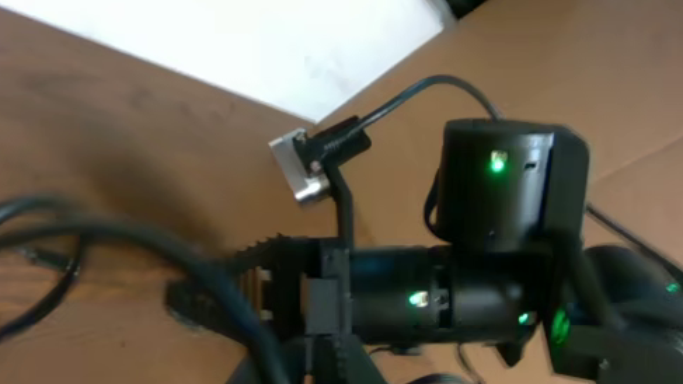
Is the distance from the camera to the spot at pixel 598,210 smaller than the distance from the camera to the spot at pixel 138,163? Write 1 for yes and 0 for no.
0
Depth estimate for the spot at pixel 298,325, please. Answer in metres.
0.230 meters
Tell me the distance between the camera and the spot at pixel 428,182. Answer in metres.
0.965 meters
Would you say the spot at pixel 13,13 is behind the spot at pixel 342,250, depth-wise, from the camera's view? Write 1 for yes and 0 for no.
1
